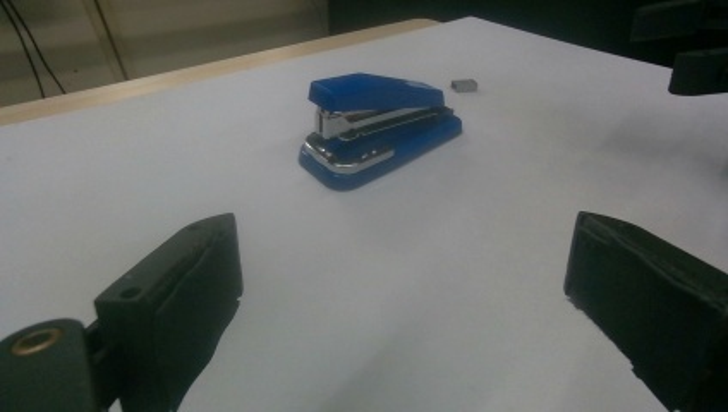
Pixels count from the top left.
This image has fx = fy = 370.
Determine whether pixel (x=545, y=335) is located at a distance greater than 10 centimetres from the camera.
yes
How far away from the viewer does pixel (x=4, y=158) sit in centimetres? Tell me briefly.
Pixel (x=4, y=158) lies at roughly 26 centimetres from the camera.
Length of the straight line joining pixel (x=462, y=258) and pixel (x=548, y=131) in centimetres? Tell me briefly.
Pixel (x=548, y=131) lies at a distance from pixel (x=462, y=258) of about 18 centimetres.
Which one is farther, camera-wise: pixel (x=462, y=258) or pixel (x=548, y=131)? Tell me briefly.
Of pixel (x=462, y=258) and pixel (x=548, y=131), the camera is farther from pixel (x=548, y=131).
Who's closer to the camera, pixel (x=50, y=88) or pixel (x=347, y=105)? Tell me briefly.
Checking pixel (x=50, y=88) against pixel (x=347, y=105), the one with less depth is pixel (x=347, y=105).
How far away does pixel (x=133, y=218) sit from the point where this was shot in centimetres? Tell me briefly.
The distance from the camera to pixel (x=133, y=218) is 22 centimetres.
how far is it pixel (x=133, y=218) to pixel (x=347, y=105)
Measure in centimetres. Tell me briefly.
Taking depth into account, pixel (x=133, y=218) and pixel (x=347, y=105) are 15 centimetres apart.
